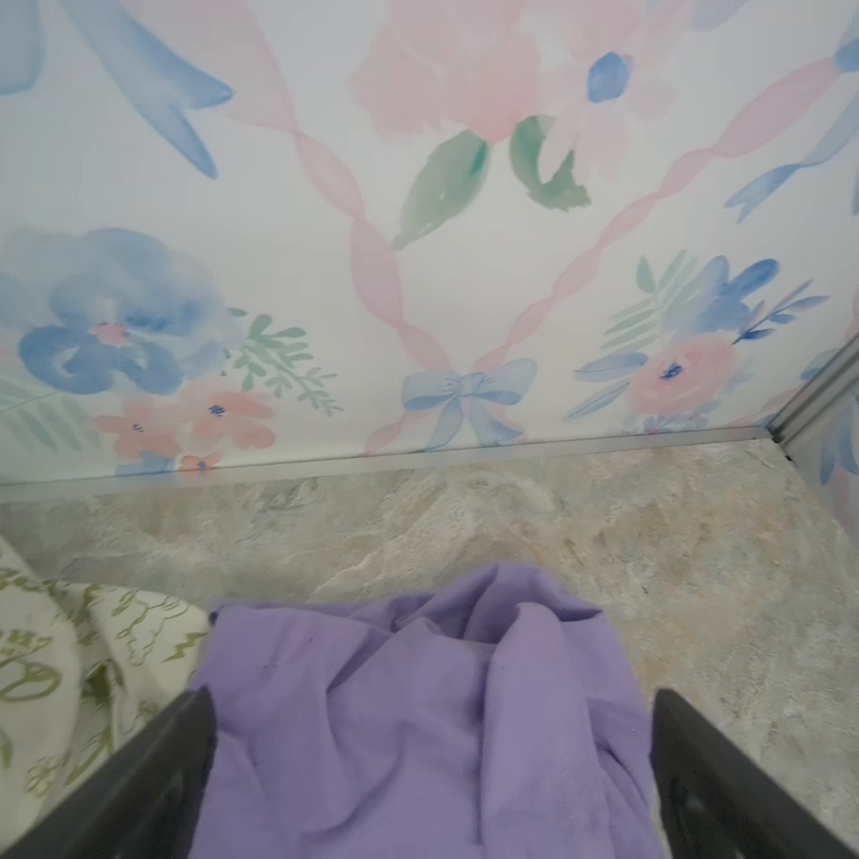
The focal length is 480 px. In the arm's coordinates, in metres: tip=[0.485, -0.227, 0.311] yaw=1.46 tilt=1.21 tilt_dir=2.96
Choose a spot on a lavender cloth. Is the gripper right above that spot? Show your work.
Lavender cloth: at (432, 723)
Spot straight below the gripper: (336, 850)
Error right in the picture ≈ 0.050 m
Error up in the picture ≈ 0.055 m
Picture right, in the arm's axes = (cos(yaw), sin(yaw)) = (cos(1.46), sin(1.46)) = (0.111, 0.994)
Picture up, in the arm's axes = (-sin(yaw), cos(yaw)) = (-0.994, 0.111)
Move = error right * picture right + error up * picture up = 0.050 * (0.111, 0.994) + 0.055 * (-0.994, 0.111) = (-0.049, 0.056) m
New position = tip + move = (0.485, -0.227) + (-0.049, 0.056) = (0.436, -0.171) m
Distance to move = sqrt((-0.049)^2 + 0.056^2) = 0.074 m
Lined up (within 0.02 m)? 0.074 >= 0.02, so no
